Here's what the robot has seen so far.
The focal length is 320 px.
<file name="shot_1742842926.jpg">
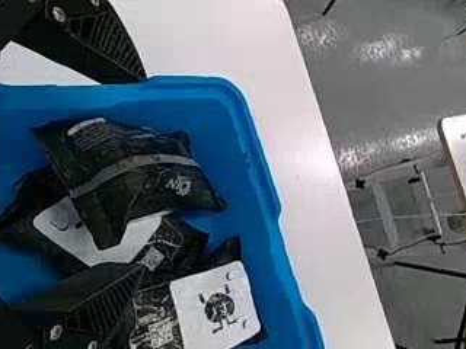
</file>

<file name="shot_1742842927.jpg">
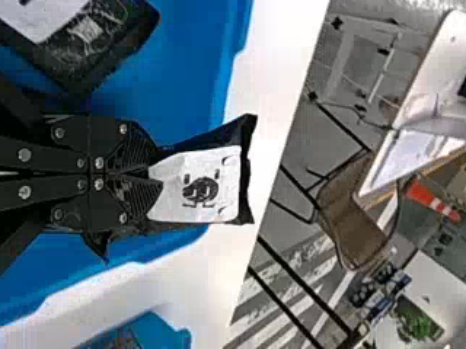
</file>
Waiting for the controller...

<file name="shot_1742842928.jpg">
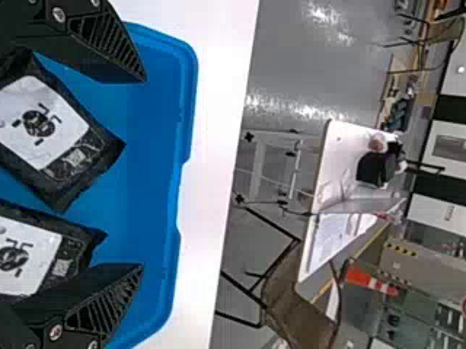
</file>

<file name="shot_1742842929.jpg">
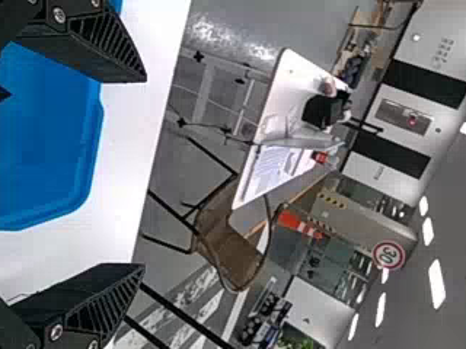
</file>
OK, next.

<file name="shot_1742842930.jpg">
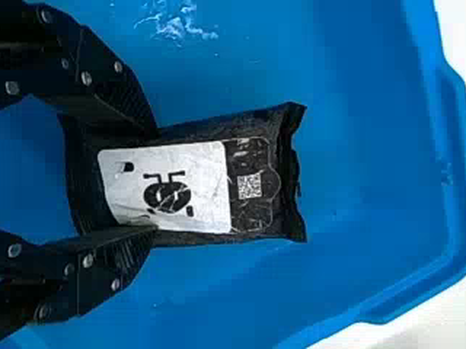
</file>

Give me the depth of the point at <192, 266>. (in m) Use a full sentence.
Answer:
The z-distance from the camera to the point at <192, 266> is 0.224 m.
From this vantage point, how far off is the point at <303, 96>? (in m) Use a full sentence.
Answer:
The camera sees the point at <303, 96> at a depth of 0.203 m.
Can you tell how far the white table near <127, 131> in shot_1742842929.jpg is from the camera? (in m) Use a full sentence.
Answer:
The white table near <127, 131> in shot_1742842929.jpg has a depth from the camera of 0.484 m.
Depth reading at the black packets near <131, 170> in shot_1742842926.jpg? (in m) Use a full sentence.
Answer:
The black packets near <131, 170> in shot_1742842926.jpg sits 0.189 m from the camera.
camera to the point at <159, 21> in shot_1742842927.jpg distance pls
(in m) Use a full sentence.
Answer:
Measured from the camera, the point at <159, 21> in shot_1742842927.jpg is 0.251 m away.
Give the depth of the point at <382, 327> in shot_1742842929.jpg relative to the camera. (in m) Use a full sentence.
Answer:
The camera sees the point at <382, 327> in shot_1742842929.jpg at a depth of 6.313 m.
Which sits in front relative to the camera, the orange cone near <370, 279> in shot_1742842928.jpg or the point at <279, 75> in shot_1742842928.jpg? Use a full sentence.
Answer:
The nearer to the camera, of the orange cone near <370, 279> in shot_1742842928.jpg and the point at <279, 75> in shot_1742842928.jpg, is the point at <279, 75> in shot_1742842928.jpg.
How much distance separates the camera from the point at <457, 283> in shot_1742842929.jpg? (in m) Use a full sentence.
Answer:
From where the picture was taken, the point at <457, 283> in shot_1742842929.jpg is about 3.987 m away.
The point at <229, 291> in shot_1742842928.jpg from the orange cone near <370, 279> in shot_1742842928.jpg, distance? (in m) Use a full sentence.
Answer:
A string stretched from the point at <229, 291> in shot_1742842928.jpg to the orange cone near <370, 279> in shot_1742842928.jpg would measure 3.044 m.
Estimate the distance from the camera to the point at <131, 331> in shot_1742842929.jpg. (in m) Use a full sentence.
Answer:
The z-distance from the camera to the point at <131, 331> in shot_1742842929.jpg is 2.504 m.
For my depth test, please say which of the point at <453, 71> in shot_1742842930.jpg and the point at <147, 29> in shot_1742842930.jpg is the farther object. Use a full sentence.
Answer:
Looking at the point at <453, 71> in shot_1742842930.jpg and the point at <147, 29> in shot_1742842930.jpg, the one further back is the point at <147, 29> in shot_1742842930.jpg.
